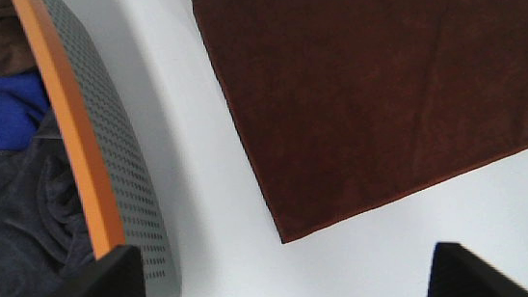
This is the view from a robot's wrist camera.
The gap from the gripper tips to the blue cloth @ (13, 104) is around 38.5 cm.
